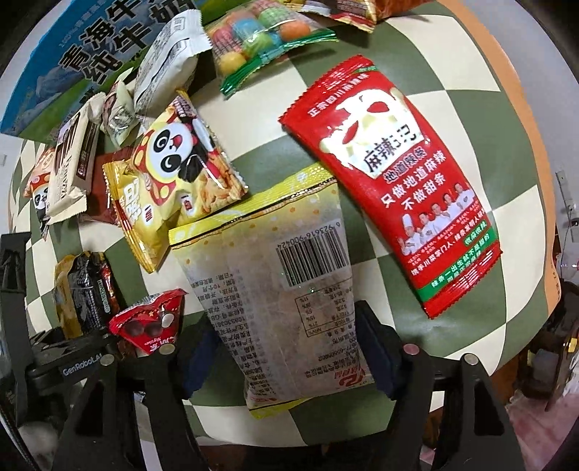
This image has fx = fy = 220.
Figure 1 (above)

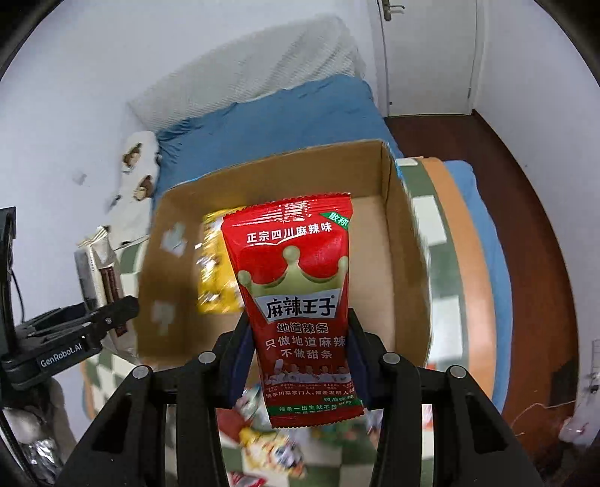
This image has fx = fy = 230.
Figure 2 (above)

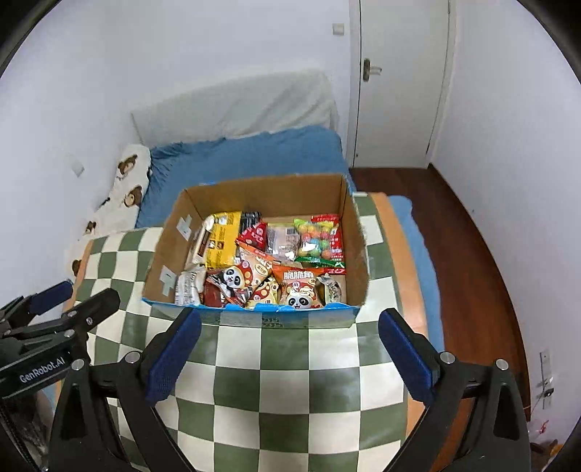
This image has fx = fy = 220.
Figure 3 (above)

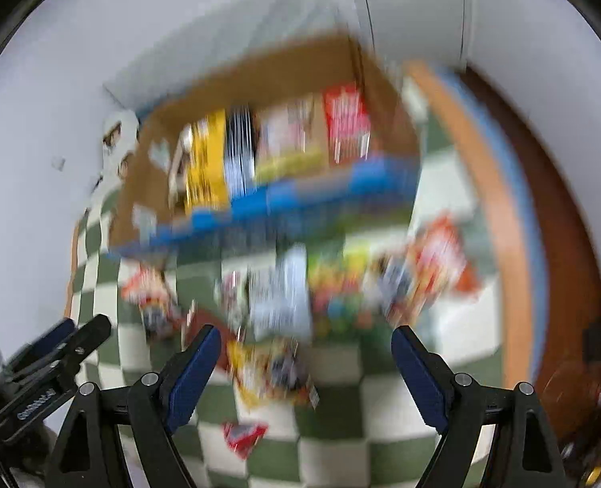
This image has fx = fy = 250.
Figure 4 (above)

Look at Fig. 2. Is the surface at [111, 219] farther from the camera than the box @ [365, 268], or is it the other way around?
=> surface at [111, 219]
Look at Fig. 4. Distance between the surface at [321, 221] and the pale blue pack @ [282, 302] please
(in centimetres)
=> 9.3
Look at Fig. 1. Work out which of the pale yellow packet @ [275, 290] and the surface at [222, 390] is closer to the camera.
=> pale yellow packet @ [275, 290]
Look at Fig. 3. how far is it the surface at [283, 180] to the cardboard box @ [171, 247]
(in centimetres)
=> 26.5
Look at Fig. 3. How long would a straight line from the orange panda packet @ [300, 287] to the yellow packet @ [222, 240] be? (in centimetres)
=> 19.3
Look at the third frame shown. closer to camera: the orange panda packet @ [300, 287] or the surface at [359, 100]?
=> orange panda packet @ [300, 287]
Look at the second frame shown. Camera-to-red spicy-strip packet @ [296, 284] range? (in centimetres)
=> 9.2
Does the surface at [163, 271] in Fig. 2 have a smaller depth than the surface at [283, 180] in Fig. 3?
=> yes
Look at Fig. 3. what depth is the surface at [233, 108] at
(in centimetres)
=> 147.7
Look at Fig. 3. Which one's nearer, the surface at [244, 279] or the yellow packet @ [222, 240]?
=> surface at [244, 279]
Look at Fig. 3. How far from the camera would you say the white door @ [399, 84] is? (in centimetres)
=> 152.6
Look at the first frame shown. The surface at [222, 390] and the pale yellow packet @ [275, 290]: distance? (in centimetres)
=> 8.9
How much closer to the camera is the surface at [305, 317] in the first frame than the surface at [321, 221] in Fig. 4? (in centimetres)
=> 11.8
